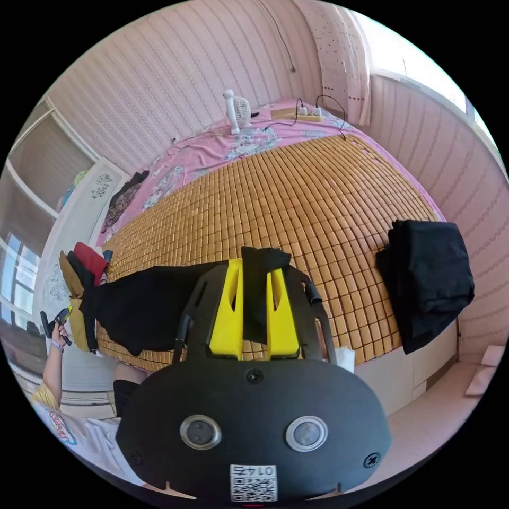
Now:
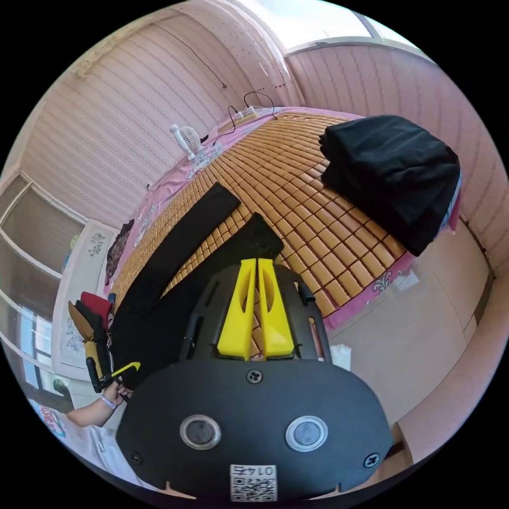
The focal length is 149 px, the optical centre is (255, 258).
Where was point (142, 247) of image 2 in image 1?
[155, 215]
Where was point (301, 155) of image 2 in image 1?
[365, 211]
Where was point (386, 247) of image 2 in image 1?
[392, 339]
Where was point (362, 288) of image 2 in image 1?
[364, 360]
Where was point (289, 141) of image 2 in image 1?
[354, 180]
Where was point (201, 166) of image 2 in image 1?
[247, 150]
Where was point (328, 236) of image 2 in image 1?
[360, 314]
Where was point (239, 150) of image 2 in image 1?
[297, 155]
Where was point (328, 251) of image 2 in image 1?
[356, 327]
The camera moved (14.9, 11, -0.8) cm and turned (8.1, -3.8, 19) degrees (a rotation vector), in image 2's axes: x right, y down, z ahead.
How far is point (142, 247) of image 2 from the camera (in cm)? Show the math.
In image 1: (155, 215)
Lens distortion: too large to triangulate
Estimated depth ≈ 72.4 cm
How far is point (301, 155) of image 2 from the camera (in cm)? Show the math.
In image 1: (365, 211)
Lens distortion: too large to triangulate
Estimated depth ≈ 35.7 cm
